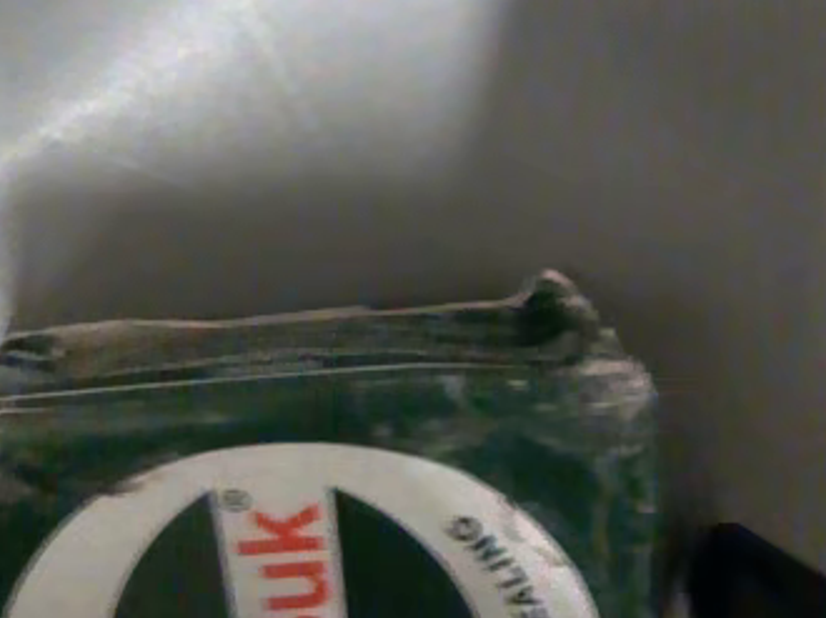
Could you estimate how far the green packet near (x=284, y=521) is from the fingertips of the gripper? 25 mm.
